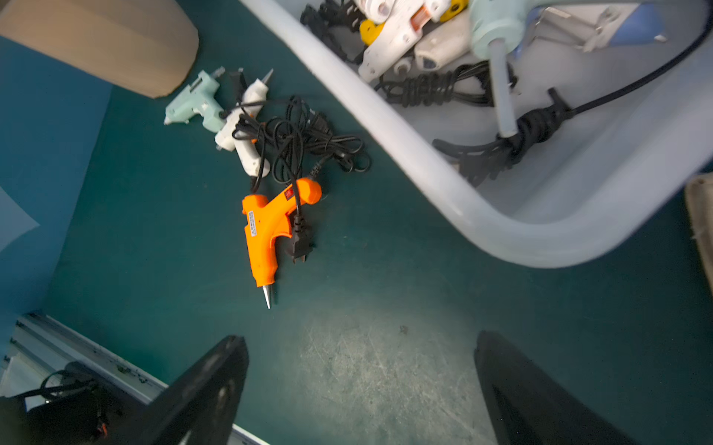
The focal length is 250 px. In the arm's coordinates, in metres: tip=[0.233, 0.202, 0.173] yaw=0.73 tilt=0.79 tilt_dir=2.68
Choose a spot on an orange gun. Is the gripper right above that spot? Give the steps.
Orange gun: pixel (268, 215)
Where the gripper would land: (415, 309)
Error right in the image ≈ -0.163 m
Error up in the image ≈ 0.094 m
Image right, in the arm's axes = (cos(yaw), sin(yaw)) = (cos(0.73), sin(0.73)) = (0.745, 0.667)
Image up, in the arm's axes = (-sin(yaw), cos(yaw)) = (-0.667, 0.745)
Move = error right * image right + error up * image up = -0.163 * (0.745, 0.667) + 0.094 * (-0.667, 0.745) = (-0.184, -0.039) m
Goal = tip + move = (0.233, 0.202) + (-0.184, -0.039) = (0.049, 0.163) m
Length of the move = sqrt((-0.184)^2 + (-0.039)^2) = 0.188 m
Lined up (within 0.02 m)? 0.188 >= 0.02, so no
